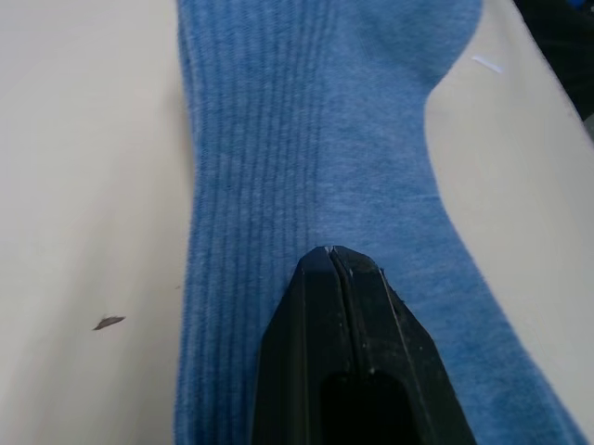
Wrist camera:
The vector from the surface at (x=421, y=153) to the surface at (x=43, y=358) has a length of 136 mm.
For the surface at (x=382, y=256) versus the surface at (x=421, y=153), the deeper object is the surface at (x=421, y=153).
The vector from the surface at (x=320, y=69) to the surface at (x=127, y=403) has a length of 108 mm.
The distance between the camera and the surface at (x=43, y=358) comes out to 103 mm.
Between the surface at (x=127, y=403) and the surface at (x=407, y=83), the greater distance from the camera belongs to the surface at (x=407, y=83).
